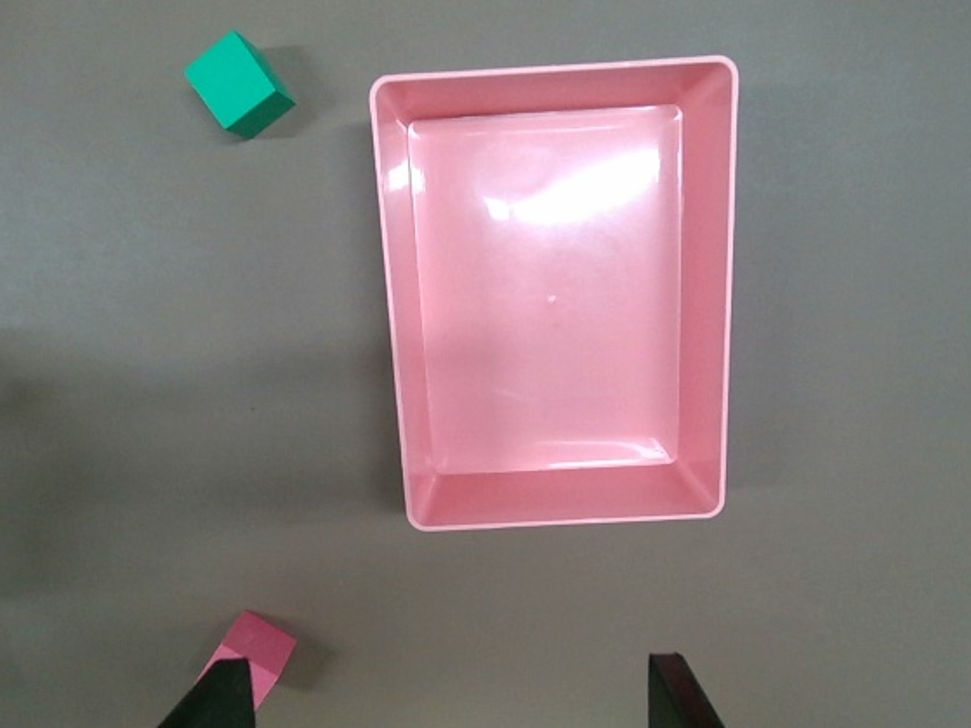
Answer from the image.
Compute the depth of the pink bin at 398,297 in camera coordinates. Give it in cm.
49.0
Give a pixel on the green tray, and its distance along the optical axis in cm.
not in view
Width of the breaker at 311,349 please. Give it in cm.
can't see any breaker
